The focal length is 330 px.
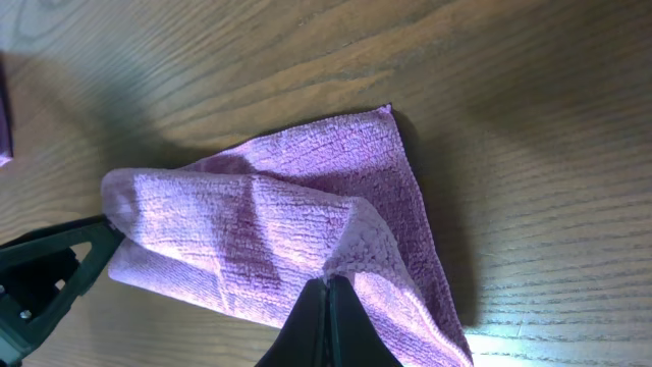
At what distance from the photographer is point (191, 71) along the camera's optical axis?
0.257m

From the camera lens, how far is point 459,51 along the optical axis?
160 mm

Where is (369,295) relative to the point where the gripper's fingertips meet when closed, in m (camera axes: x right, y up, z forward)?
(0.023, -0.021, 0.069)

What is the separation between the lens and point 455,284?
0.557 feet

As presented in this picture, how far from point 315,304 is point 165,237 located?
19.8cm

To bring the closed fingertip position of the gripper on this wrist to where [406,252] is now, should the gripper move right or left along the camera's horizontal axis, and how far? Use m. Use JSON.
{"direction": "right", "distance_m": 0.044}

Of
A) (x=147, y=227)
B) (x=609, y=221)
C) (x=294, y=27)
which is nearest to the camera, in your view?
(x=609, y=221)

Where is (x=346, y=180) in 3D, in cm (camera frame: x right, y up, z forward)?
(1.4, 0.1, 19.1)

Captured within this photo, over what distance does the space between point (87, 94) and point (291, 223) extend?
29.3 centimetres

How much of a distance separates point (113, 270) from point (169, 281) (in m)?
0.067

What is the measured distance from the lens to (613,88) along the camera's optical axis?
0.433 ft

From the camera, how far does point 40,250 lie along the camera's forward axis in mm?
229

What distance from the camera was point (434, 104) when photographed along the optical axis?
6.61 inches

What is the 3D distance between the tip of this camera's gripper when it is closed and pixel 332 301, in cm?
1.9

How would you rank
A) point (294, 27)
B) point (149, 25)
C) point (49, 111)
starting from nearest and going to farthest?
point (294, 27) < point (149, 25) < point (49, 111)

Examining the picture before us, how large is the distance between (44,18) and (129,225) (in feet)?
0.982

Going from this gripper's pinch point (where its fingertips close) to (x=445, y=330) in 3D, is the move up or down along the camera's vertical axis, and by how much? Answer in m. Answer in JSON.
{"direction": "down", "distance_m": 0.039}

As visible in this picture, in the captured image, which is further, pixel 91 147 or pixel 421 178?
pixel 91 147

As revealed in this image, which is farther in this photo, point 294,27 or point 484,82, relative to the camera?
point 294,27

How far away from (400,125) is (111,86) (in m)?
0.289

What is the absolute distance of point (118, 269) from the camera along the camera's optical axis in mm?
281

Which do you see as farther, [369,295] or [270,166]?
[270,166]

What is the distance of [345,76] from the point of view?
191mm

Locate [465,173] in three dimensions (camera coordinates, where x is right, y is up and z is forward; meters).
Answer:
(0.070, 0.004, 0.163)

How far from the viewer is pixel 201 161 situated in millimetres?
254

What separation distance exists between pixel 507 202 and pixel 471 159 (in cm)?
2.6

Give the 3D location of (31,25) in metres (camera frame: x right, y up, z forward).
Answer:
(-0.347, 0.186, 0.390)
